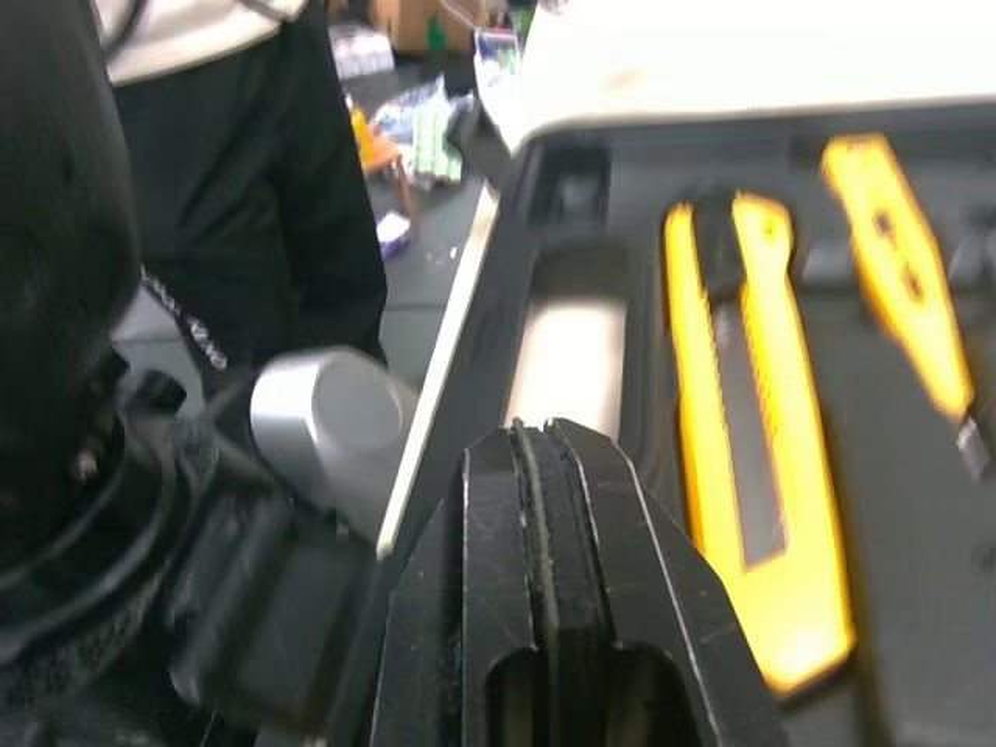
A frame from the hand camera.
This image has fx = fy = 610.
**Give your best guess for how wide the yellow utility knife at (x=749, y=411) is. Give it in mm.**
approx. 28 mm

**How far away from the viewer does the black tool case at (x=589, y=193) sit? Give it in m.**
approx. 0.200 m

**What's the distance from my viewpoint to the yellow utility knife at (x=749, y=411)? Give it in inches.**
approx. 5.0 in

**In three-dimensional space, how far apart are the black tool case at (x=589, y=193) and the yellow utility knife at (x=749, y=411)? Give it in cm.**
approx. 10.1 cm

